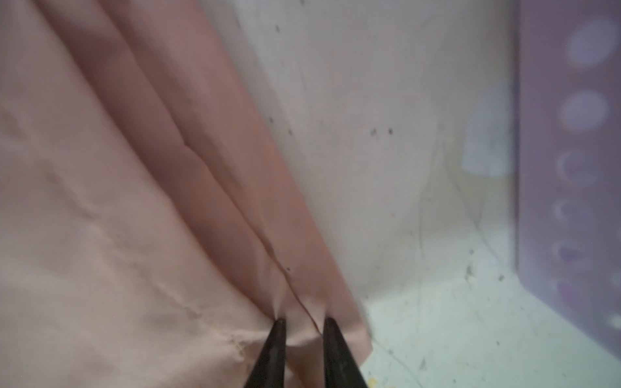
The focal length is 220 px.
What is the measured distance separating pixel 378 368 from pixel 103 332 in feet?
0.408

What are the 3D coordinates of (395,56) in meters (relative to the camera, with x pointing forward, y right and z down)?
(0.073, 0.027, -0.040)

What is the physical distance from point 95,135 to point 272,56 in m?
0.057

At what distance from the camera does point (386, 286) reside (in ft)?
0.317

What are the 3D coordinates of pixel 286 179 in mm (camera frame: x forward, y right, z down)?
(80, -9, -5)

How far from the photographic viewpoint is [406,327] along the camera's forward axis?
0.104 metres

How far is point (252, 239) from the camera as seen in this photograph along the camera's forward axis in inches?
3.26

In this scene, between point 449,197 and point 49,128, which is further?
point 449,197

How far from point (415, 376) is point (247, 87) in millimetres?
151

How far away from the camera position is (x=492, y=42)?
0.242 feet

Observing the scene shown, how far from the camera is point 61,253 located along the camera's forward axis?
7.1 cm

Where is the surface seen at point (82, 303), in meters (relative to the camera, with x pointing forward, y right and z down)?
(0.076, -0.084, 0.038)

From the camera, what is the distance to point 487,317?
107 mm

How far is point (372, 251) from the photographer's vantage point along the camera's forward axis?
0.299ft

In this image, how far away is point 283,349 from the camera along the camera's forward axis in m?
0.076

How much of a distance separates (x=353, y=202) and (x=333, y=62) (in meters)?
0.045

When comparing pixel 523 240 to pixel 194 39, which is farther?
pixel 523 240

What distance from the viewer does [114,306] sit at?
79 mm

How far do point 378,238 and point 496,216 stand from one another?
0.049 meters

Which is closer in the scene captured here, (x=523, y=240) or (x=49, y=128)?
(x=49, y=128)

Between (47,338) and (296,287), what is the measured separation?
9.5 cm
